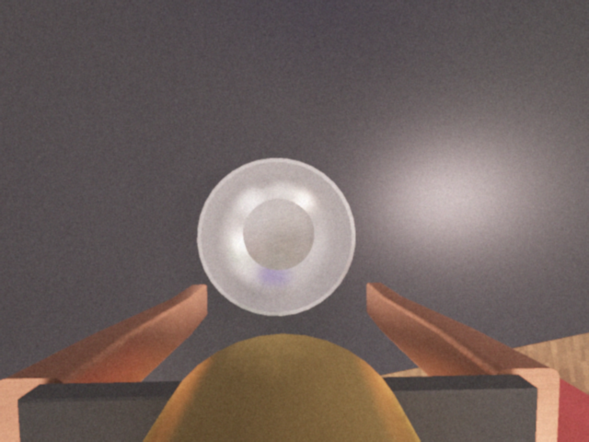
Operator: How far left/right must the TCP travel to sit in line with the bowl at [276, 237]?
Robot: left by 12 mm
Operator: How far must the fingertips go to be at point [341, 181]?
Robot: 137 mm
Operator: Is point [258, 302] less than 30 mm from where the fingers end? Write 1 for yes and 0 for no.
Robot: 0
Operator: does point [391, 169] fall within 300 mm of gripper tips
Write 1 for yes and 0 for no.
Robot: 1
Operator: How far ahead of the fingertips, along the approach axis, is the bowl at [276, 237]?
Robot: 86 mm
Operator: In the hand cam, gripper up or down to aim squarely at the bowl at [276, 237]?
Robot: up
